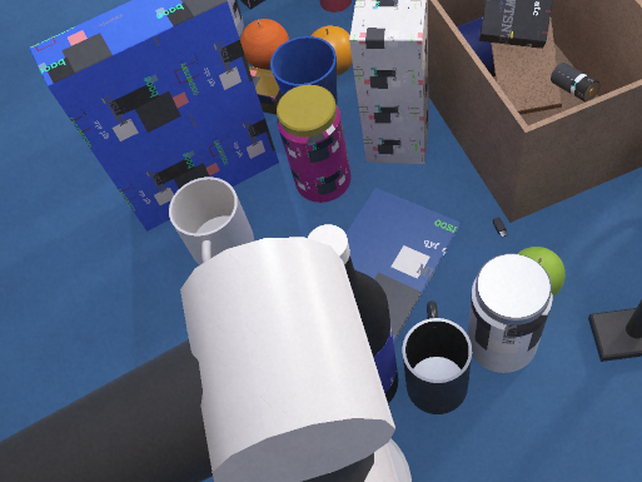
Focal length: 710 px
What distance separates the spot at (x=558, y=213) from the camera? Measure in centimeters. Use a full sentence.
Answer: From the viewpoint of this photo, the spot at (x=558, y=213) is 84.5 centimeters away.
Let me know the depth of the book at (x=399, y=249). Measure in centimeters. Use a full sentence.
Answer: The depth of the book at (x=399, y=249) is 84.0 centimeters.
How far is the spot at (x=621, y=40) from where the picture was taken? Measure in centimeters. Use a full sentence.
Answer: The camera sees the spot at (x=621, y=40) at a depth of 82.5 centimeters.
How far from the camera would you say the spot at (x=502, y=323) is? Measure in centimeters. Use a full sentence.
Answer: Looking through the camera, the spot at (x=502, y=323) is about 65.4 centimeters away.
Compute the depth of the spot at (x=575, y=135) in camera coordinates. Measure in centimeters. Use a full sentence.
Answer: The spot at (x=575, y=135) appears at a camera distance of 74.3 centimeters.
Is the spot at (x=265, y=294) further away from the camera than the spot at (x=15, y=373)?
Answer: No
What distance is the spot at (x=224, y=163) from the camera at? Measure in centimeters. Use a full sentence.
Answer: The distance from the camera to the spot at (x=224, y=163) is 89.1 centimeters.
Tell me the distance between the spot at (x=265, y=294) and the spot at (x=15, y=373). Measure in centimeters. Use a full sentence.
Answer: Taking depth into account, the spot at (x=265, y=294) and the spot at (x=15, y=373) are 58.3 centimeters apart.
